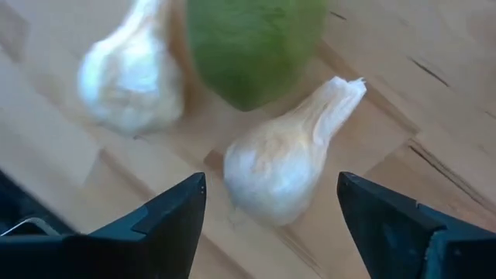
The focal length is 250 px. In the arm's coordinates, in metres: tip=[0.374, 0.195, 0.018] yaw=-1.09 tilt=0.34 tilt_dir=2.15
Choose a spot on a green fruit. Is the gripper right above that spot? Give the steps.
Green fruit: pixel (249, 45)
Where the gripper would land: (276, 182)
Offset right in the picture ≈ -0.007 m
Offset up in the picture ≈ 0.056 m
Picture right, in the arm's axes = (cos(yaw), sin(yaw)) = (cos(-1.09), sin(-1.09)) = (0.462, -0.887)
Picture up, in the arm's axes = (-sin(yaw), cos(yaw)) = (0.887, 0.462)
Move = offset right × picture right + offset up × picture up = -0.007 × (0.462, -0.887) + 0.056 × (0.887, 0.462) = (0.046, 0.032) m
Goal = tip + move = (0.374, 0.195) + (0.046, 0.032) = (0.420, 0.227) m
Distance to move = √(0.046² + 0.032²) = 0.056 m
Lined up (within 0.02 m)? 0.056 ≥ 0.02, so no
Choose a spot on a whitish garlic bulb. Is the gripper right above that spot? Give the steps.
Whitish garlic bulb: pixel (277, 172)
Where the gripper would land: (276, 182)
Offset right in the picture ≈ 0.002 m
Offset up in the picture ≈ 0.010 m
Picture right, in the arm's axes = (cos(yaw), sin(yaw)) = (cos(-1.09), sin(-1.09)) = (0.462, -0.887)
Picture up, in the arm's axes = (-sin(yaw), cos(yaw)) = (0.887, 0.462)
Move = offset right × picture right + offset up × picture up = 0.002 × (0.462, -0.887) + 0.010 × (0.887, 0.462) = (0.010, 0.003) m
Goal = tip + move = (0.374, 0.195) + (0.010, 0.003) = (0.384, 0.198) m
Distance to move = √(0.010² + 0.003²) = 0.010 m
Lined up (within 0.02 m)? 0.010 < 0.02, so yes
